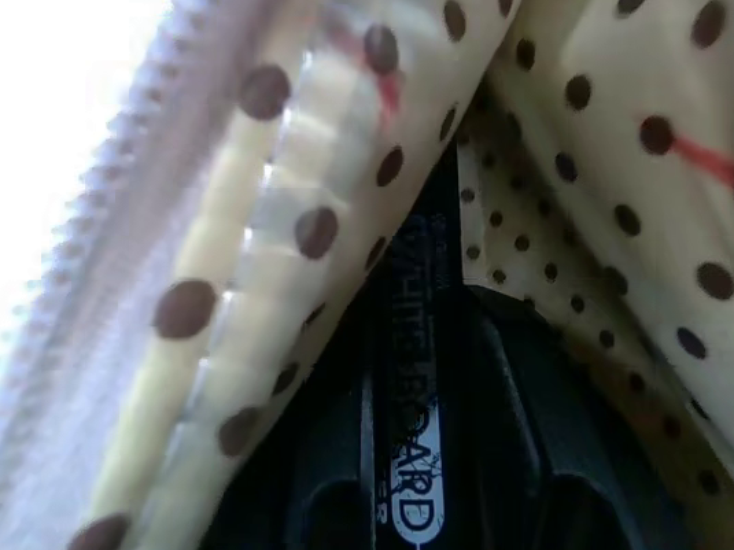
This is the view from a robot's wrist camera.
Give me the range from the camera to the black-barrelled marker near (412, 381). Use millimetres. 82
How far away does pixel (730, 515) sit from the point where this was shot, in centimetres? 7.3
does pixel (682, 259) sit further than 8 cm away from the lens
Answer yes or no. No.
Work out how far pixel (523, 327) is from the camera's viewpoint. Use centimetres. 7.4
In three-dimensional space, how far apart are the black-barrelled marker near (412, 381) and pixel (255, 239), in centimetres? 3.8
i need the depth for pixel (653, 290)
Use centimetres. 6.3
